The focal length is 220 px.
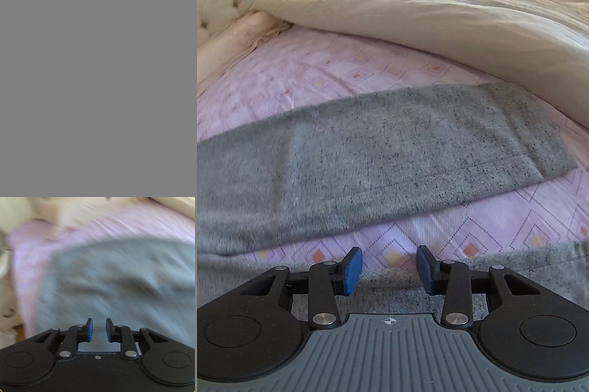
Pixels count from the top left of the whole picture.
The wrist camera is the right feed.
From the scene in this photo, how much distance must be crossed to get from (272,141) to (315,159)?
0.246ft

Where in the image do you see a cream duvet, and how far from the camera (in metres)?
(513, 45), 0.199 metres

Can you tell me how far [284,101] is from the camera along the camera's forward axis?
28.2 centimetres

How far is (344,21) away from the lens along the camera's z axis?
1.105ft

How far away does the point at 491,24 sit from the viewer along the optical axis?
21.0 centimetres

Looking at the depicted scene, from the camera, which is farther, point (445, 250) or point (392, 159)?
point (392, 159)

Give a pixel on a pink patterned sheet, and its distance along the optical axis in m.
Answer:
(332, 69), 0.304 m

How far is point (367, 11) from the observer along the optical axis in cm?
30.0

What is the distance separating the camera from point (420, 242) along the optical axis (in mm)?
160

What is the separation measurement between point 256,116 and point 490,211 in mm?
330

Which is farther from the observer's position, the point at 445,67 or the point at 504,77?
the point at 445,67

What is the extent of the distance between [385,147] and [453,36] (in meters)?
0.197

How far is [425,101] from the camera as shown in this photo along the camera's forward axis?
226mm

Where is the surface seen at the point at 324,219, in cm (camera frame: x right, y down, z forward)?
(-5.3, 1.8, 16.9)

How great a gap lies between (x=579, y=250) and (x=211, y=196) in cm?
38.3

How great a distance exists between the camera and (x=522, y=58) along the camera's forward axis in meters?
0.199

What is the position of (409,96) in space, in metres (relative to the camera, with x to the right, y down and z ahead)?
(0.018, -0.111, 0.233)

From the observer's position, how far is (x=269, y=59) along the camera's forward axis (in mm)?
390

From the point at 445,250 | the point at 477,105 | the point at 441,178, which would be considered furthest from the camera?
the point at 477,105
